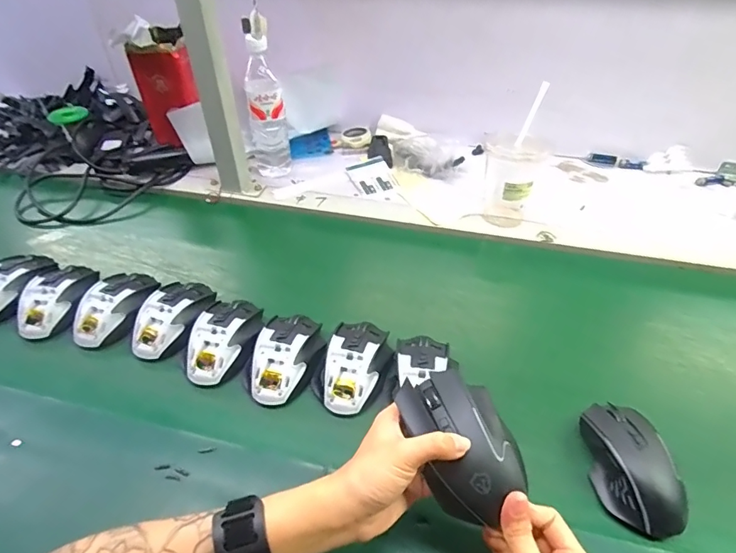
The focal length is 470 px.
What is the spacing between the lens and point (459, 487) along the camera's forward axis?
33.6 centimetres

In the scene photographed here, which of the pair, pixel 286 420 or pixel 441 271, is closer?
pixel 286 420

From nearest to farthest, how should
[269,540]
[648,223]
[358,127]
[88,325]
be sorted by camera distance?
[269,540] < [88,325] < [648,223] < [358,127]

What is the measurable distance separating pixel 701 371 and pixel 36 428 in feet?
2.359

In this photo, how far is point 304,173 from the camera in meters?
0.837

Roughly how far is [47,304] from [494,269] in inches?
23.54

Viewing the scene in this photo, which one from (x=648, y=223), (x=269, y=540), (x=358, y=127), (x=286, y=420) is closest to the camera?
(x=269, y=540)

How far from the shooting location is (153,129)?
86.7cm

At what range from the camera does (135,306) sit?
56.3 cm

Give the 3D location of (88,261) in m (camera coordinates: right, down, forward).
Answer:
(-0.402, -0.022, 0.670)

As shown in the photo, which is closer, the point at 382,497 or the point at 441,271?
the point at 382,497

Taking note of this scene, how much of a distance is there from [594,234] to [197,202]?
63.3 centimetres

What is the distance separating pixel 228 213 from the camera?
775 mm

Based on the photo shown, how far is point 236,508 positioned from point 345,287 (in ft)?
1.512

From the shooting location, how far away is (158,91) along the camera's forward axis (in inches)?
31.08

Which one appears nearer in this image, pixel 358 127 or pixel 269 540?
pixel 269 540

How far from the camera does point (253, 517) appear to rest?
324 millimetres

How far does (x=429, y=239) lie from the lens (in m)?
0.735

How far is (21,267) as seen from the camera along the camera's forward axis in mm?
604

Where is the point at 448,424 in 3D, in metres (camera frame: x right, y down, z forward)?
(0.061, 0.113, 0.354)

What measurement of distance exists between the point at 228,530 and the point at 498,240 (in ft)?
1.768

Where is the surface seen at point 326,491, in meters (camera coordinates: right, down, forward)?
(-0.030, 0.153, 0.332)

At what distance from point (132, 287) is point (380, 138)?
50.1 centimetres
